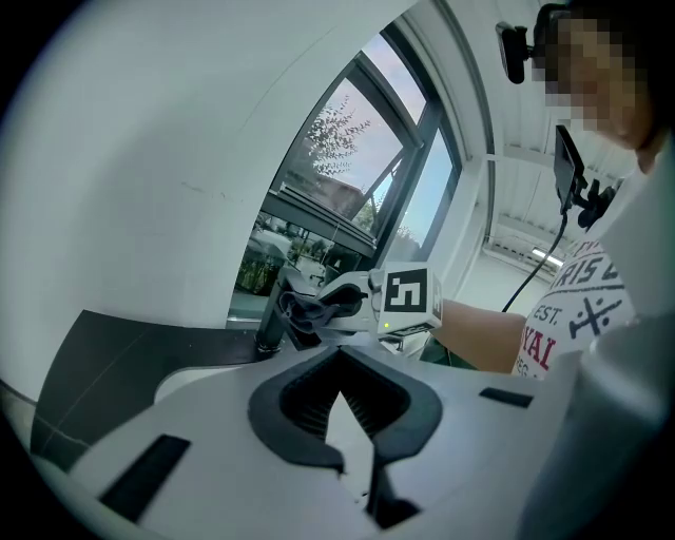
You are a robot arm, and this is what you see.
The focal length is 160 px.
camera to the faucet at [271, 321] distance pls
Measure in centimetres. 29.9 centimetres
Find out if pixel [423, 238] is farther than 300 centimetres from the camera No
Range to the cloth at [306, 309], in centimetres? 24.1 centimetres
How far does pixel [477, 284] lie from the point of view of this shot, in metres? 3.225 metres
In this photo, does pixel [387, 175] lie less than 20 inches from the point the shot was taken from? No
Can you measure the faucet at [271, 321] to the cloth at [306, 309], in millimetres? 111 millimetres
